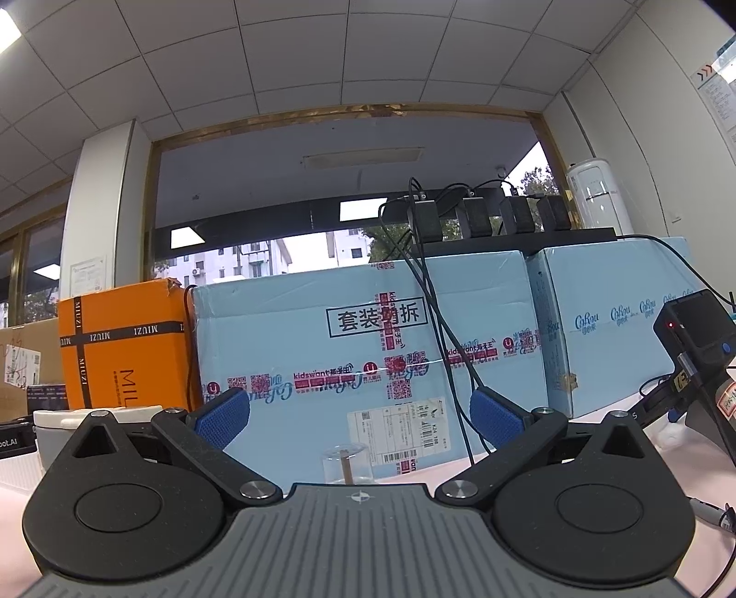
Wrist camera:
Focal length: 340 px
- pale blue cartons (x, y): (358, 349)
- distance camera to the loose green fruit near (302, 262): Not in this picture
